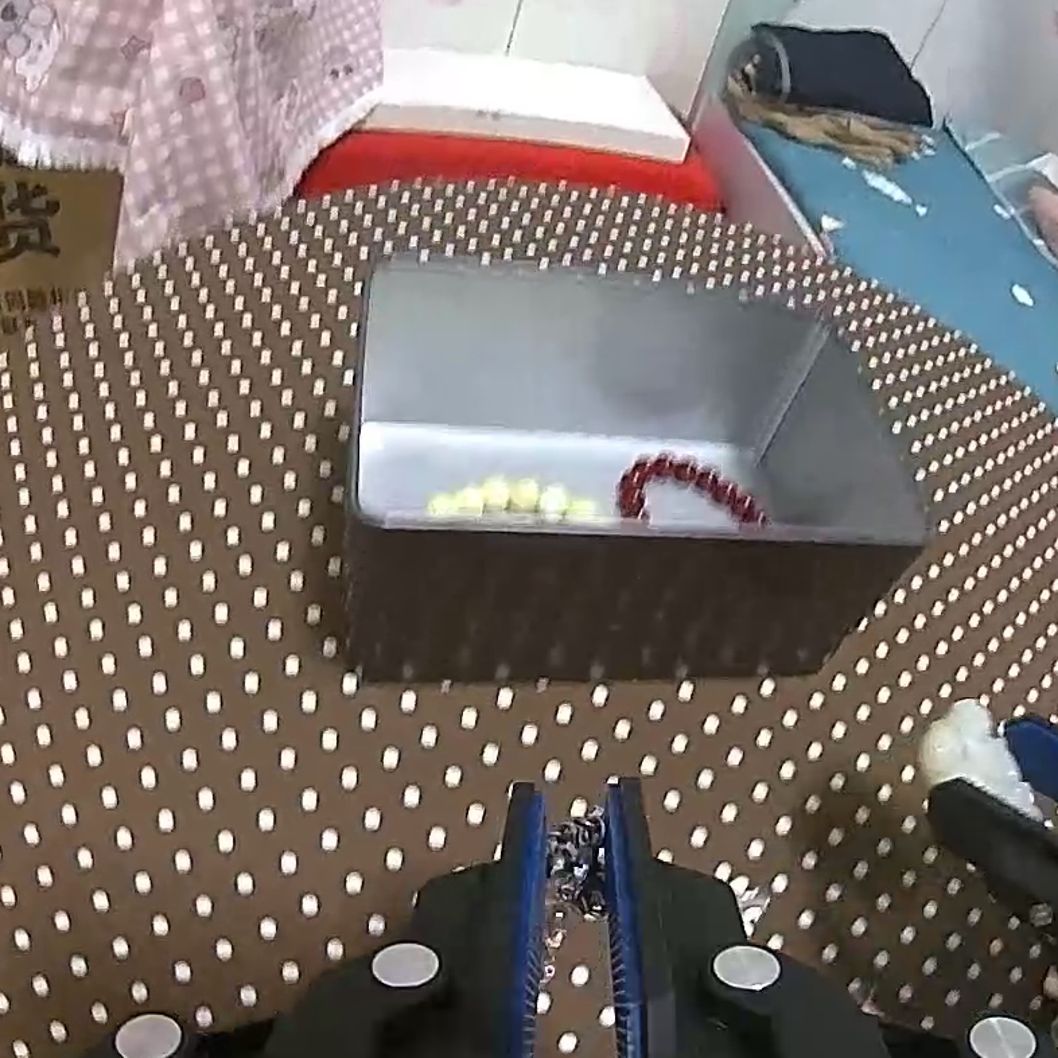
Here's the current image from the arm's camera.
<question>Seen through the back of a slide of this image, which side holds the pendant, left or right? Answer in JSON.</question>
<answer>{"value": "left"}</answer>
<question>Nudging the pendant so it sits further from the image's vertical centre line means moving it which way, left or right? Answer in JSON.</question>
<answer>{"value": "right"}</answer>
